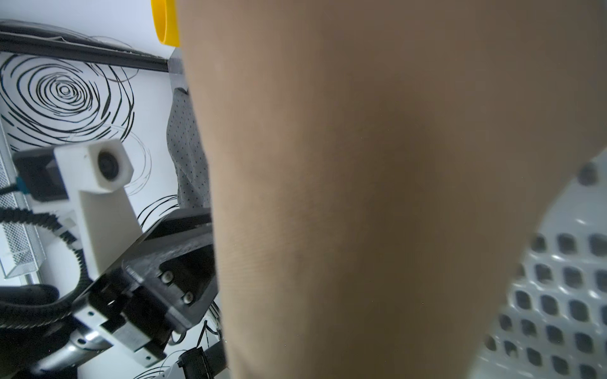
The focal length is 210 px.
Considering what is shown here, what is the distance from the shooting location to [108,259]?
13.9 centimetres

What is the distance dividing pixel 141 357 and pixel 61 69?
0.780 meters

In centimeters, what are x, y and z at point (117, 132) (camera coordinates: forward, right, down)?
(64.4, -55.0, -16.1)

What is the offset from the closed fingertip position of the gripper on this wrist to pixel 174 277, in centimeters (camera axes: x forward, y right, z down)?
(4.9, -8.5, 0.6)

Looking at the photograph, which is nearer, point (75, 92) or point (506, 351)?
point (506, 351)

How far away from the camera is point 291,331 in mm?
61

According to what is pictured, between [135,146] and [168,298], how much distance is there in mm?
710

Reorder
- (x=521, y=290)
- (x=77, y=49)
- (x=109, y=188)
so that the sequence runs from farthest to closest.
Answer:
1. (x=77, y=49)
2. (x=109, y=188)
3. (x=521, y=290)

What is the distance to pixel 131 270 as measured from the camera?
0.136m

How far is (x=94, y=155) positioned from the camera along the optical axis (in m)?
0.141

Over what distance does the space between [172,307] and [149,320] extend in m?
0.017

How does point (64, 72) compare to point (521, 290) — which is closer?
point (521, 290)

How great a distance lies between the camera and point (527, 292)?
0.401ft

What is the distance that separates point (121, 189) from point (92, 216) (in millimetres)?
27

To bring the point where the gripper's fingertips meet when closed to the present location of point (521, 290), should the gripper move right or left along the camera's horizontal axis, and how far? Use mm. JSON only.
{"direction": "right", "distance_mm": 130}

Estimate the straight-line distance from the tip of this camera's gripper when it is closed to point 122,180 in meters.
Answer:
0.153

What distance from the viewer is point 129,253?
142mm

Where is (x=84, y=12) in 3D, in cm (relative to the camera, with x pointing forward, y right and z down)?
(46.8, -47.2, -36.4)

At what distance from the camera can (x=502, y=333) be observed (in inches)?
5.29

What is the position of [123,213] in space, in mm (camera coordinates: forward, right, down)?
(156, -128, 16)

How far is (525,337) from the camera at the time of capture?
12.6 cm

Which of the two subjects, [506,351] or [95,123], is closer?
[506,351]

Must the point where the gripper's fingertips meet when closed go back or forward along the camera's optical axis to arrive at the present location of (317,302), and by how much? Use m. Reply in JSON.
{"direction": "back", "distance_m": 0.033}

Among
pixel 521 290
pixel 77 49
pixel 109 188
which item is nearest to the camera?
pixel 521 290

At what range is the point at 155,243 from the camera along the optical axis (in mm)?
145

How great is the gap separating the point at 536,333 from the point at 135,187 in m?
0.874

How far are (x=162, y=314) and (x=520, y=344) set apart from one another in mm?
229
